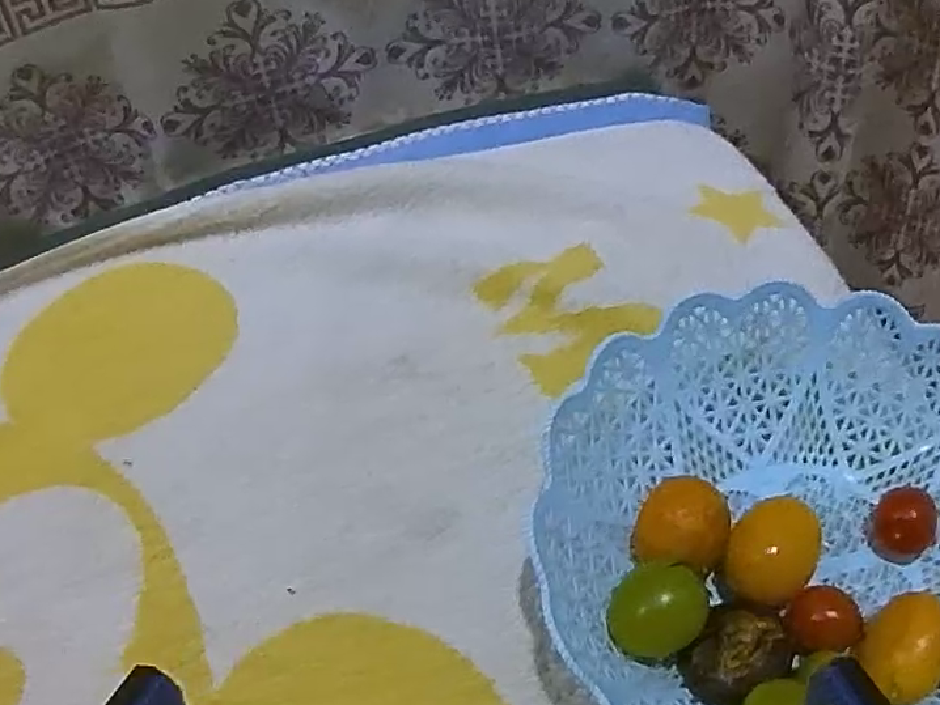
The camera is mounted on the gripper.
required jaw opening for the green tomato seen at (657,611): 35 mm
the glossy red tomato seen at (905,517) depth from viewpoint: 288 mm
which farther the blue lattice basket seen at (766,393) vs the green tomato seen at (657,611): The blue lattice basket
straight-line distance the green tomato seen at (657,611) to the glossy red tomato seen at (905,517): 115 mm
